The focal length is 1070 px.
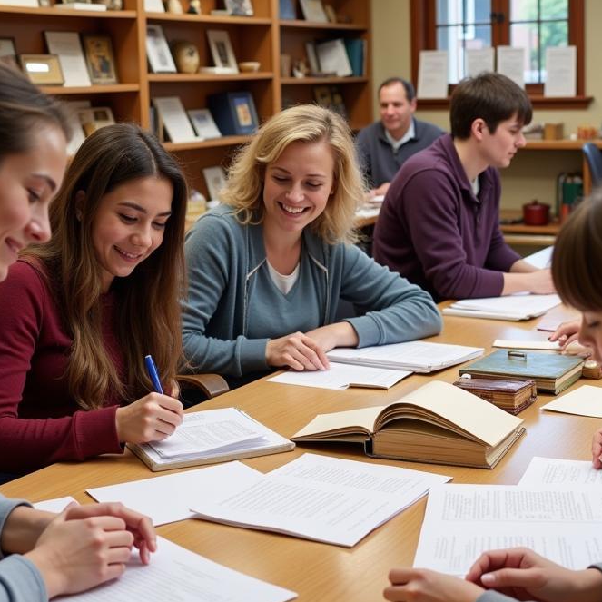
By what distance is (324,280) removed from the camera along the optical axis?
2.74m

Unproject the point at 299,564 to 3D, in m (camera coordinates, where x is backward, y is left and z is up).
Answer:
(-1.35, 0.00, -0.33)

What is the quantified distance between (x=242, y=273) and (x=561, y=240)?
1562 mm

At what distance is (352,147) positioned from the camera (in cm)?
270

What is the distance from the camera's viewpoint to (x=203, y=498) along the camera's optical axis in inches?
62.0

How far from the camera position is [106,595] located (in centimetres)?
126

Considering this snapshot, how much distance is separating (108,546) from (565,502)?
658 mm

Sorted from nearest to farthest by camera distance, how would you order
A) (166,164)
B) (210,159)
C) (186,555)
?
1. (186,555)
2. (166,164)
3. (210,159)

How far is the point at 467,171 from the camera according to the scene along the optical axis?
3454mm

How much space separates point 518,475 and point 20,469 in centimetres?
83

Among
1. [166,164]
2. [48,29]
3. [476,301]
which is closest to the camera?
[166,164]

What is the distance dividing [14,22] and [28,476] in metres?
3.45

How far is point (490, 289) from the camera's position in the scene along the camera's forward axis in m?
3.22

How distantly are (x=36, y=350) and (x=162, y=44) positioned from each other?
12.2 feet

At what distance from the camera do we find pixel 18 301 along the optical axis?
6.23 ft

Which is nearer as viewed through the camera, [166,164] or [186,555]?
[186,555]

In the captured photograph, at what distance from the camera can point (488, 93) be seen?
3403 millimetres

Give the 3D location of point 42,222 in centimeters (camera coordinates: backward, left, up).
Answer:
(-123, 30, 9)

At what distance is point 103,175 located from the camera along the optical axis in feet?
6.64

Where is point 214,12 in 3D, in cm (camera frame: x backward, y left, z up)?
(-564, 46, 154)

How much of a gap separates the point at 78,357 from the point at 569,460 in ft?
2.93

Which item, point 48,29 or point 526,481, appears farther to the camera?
point 48,29

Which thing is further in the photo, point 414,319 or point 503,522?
point 414,319
